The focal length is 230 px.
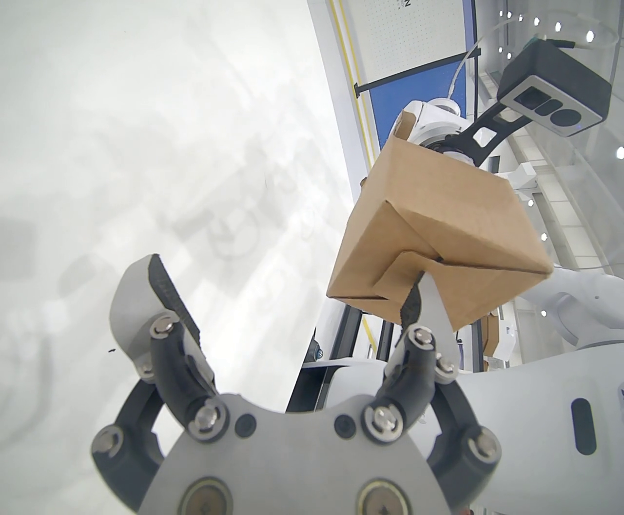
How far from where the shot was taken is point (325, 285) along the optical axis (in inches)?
20.97

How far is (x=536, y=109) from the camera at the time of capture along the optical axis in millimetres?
145

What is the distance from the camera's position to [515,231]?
0.331ft

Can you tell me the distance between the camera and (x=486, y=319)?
168.3 cm

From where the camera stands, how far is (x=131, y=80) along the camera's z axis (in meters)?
0.173

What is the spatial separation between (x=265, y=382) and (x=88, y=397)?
8.84 inches

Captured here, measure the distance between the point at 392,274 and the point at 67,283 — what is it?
7.91 inches

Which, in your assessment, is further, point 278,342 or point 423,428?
point 423,428

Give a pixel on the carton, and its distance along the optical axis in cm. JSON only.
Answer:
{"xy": [438, 228], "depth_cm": 9.6}

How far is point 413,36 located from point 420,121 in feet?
9.178

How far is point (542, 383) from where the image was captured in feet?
1.059

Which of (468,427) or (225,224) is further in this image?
(225,224)

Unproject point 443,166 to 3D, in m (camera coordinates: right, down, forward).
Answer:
(0.081, -0.053, 0.126)

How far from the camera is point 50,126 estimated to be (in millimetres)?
132

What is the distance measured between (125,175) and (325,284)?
16.75 inches

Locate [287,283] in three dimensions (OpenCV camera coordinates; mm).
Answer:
(-18, 35, 388)

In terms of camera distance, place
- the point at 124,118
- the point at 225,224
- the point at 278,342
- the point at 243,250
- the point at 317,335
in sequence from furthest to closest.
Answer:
1. the point at 317,335
2. the point at 278,342
3. the point at 243,250
4. the point at 225,224
5. the point at 124,118

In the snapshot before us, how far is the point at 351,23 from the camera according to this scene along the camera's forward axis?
214.2cm
